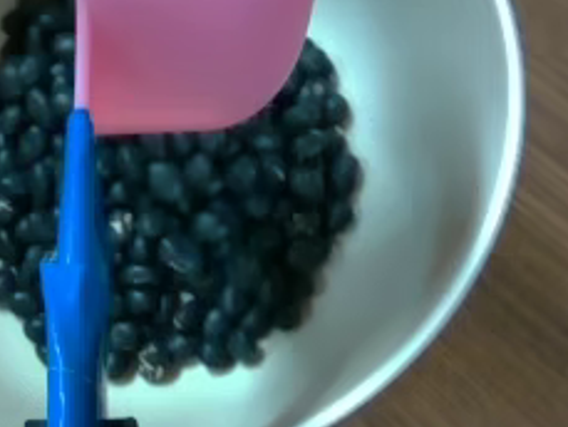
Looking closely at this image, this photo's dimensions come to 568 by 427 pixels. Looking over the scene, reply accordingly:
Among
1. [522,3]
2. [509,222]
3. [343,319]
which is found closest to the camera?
[343,319]

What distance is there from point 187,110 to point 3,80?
11.5 cm

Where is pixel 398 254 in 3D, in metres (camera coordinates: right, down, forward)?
(0.026, 0.010, 0.205)

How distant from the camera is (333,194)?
0.736 ft

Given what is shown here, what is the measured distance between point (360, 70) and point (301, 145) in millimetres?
29

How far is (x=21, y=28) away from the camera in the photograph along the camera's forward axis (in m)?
0.233

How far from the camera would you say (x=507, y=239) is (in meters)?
0.270

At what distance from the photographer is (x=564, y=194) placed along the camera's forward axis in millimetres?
274

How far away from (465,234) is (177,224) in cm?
7.4

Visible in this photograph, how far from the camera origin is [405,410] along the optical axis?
0.839ft

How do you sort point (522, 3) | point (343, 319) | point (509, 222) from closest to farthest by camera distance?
point (343, 319)
point (509, 222)
point (522, 3)

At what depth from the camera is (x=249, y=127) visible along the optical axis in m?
0.218

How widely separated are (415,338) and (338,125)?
86 mm

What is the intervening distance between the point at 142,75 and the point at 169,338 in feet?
0.350

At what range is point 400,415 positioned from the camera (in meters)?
0.255

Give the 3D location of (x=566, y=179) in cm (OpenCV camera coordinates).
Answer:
(8.4, -1.0, 27.6)

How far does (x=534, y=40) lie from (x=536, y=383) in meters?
0.110

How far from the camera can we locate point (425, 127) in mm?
209

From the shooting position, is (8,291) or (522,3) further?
(522,3)

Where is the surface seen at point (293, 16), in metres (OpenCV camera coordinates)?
(0.001, -0.030, 0.125)

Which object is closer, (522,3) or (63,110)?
(63,110)

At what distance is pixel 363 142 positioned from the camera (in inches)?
9.11
